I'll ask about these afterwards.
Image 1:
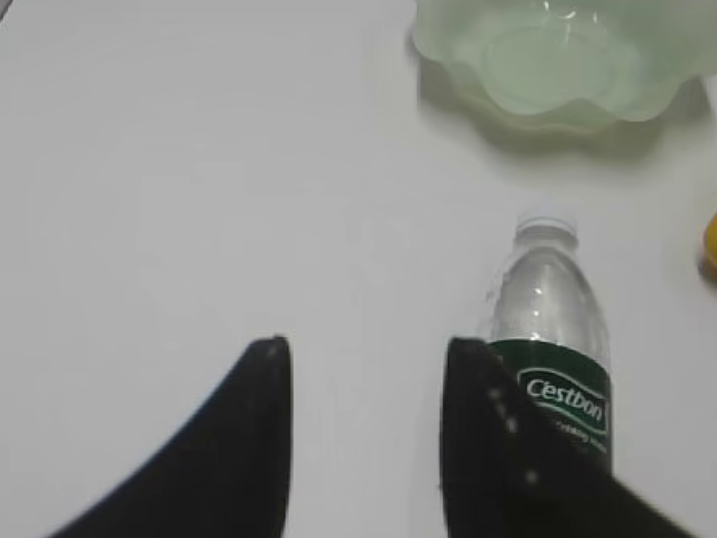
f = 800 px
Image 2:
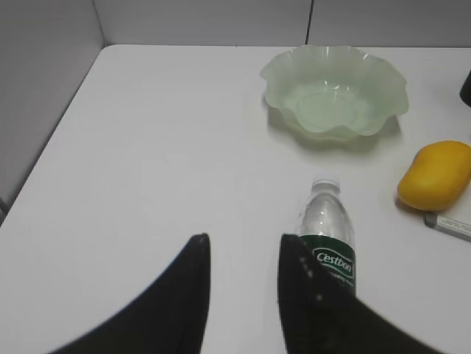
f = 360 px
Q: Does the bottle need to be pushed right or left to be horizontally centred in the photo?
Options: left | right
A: left
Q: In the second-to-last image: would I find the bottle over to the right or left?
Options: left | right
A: right
